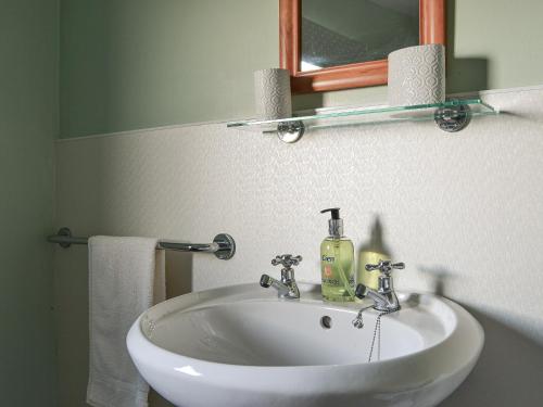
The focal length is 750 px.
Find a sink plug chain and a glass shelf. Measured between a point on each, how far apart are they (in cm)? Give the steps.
Sink plug chain: pixel (378, 335), depth ≈ 134.3 cm
Glass shelf: pixel (377, 115), depth ≈ 145.6 cm
Offset in the image plane ≈ 40.6 cm
Depth offset = 145.6 - 134.3 = 11.3 cm
Straight-line distance = sqrt(offset in the image plane^2 + depth offset^2) = sqrt(40.6^2 + 11.3^2) = 42.1 cm
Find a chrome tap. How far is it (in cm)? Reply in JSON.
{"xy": [383, 287], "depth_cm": 137.4}
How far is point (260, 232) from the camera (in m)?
1.637
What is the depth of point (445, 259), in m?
1.425
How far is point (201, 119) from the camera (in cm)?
173.1
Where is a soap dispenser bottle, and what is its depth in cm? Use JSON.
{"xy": [337, 262], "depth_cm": 143.6}
